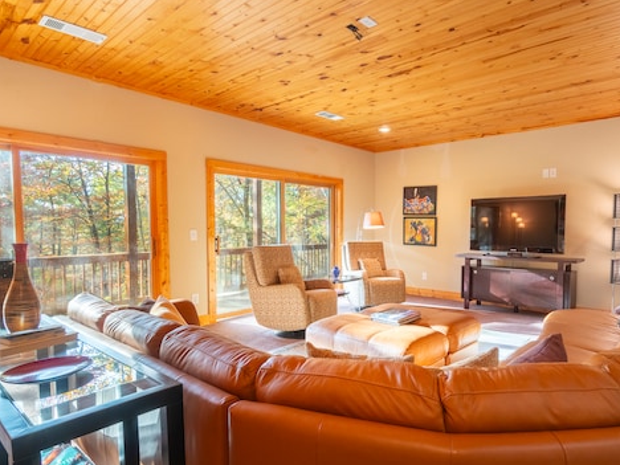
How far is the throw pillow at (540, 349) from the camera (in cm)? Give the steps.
Endpoints: (506, 362), (568, 359)
Real size ≈ 22.8 cm
Size in the image = √((568 − 506)² + (362 − 359)²) = 62 px
Focal length ≈ 380 px
Depth = focal length × real size / size in the image = 380 × 22.8 / 62 = 139.7 cm
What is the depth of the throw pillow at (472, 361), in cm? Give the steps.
Endpoints: (445, 369), (498, 347)
Real size ≈ 22.7 cm
Size in the image = √((498 − 445)² + (369 − 347)²) = 57 px
Depth = focal length × real size / size in the image = 380 × 22.7 / 57 = 151.3 cm
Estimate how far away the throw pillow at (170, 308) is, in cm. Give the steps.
Endpoints: (149, 310), (187, 323)
Real size ≈ 22.1 cm
Size in the image = √((187 − 149)² + (323 − 310)²) = 40 px
Depth = focal length × real size / size in the image = 380 × 22.1 / 40 = 209.9 cm
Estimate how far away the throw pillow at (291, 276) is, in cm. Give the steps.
Endpoints: (278, 277), (302, 277)
Real size ≈ 27.3 cm
Size in the image = 302 − 278 = 24 px
Depth = focal length × real size / size in the image = 380 × 27.3 / 24 = 432.2 cm
